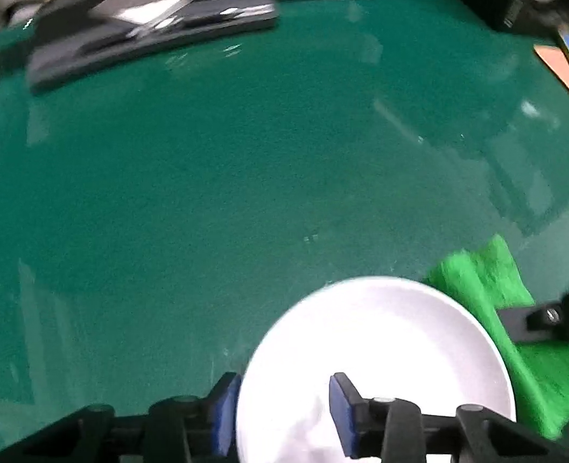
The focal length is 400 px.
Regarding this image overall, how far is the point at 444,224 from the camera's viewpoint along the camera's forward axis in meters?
0.249

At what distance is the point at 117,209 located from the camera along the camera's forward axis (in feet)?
0.779

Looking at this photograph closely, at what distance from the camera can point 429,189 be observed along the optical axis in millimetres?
262

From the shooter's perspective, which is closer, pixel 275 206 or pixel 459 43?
pixel 275 206

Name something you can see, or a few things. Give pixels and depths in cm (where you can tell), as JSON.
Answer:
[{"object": "green table", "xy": [227, 182], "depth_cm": 25.1}, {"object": "white bowl", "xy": [380, 344], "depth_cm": 14.4}, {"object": "bright green cloth", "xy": [496, 290]}]

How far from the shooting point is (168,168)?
255mm

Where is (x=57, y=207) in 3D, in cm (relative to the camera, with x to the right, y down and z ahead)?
(-15.0, -2.0, 23.6)

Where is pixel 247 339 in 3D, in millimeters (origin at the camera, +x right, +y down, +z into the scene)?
(-19, 57, 204)

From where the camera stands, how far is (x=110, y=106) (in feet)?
0.924

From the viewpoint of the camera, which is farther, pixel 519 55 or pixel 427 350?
pixel 519 55

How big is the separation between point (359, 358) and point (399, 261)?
0.339 feet

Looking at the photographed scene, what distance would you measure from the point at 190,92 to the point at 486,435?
0.957 feet

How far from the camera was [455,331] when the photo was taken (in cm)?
14.1

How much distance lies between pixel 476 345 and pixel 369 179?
14.7 centimetres

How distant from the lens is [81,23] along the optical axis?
0.317 m

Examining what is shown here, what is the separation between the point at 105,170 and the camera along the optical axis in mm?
252

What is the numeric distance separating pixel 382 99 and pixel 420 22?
0.157m

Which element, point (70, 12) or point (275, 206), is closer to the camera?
point (275, 206)
